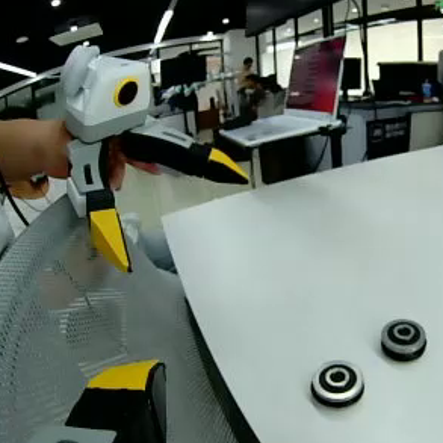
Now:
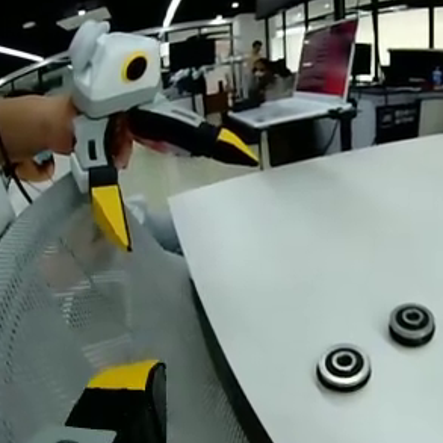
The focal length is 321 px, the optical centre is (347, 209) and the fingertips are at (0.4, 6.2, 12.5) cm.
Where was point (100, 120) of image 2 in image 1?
[94, 144]
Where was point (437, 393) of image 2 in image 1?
[431, 407]
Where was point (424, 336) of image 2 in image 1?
[415, 351]
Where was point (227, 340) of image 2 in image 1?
[223, 359]
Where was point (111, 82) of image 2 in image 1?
[103, 107]
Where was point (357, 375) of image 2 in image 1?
[351, 390]
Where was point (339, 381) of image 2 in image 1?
[333, 397]
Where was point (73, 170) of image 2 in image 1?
[69, 192]
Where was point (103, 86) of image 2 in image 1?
[96, 111]
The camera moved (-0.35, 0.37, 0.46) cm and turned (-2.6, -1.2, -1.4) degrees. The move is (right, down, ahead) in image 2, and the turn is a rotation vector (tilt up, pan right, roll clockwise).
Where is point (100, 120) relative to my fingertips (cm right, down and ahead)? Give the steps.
Same point in image 1: (94, 144)
Lens distortion: too large to triangulate
Depth by eye ≈ 19.9 cm
Right of the camera ≈ -20.3 cm
Down from the camera ≈ -7.4 cm
From the fingertips = (right, down, depth) - fingertips = (-20.3, -7.4, 19.9) - (0.4, 6.2, 12.5) = (-20.7, -13.6, 7.4) cm
Would the fingertips close on that exact spot? no
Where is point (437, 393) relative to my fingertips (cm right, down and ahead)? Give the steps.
Same point in image 1: (431, 407)
Lens distortion: too large to triangulate
Depth by eye ≈ 22.3 cm
Right of the camera ≈ 7.3 cm
Down from the camera ≈ 15.0 cm
From the fingertips = (right, down, depth) - fingertips = (7.3, 15.0, 22.3) - (0.4, 6.2, 12.5) = (6.9, 8.8, 9.8) cm
Would the fingertips close on that exact spot? no
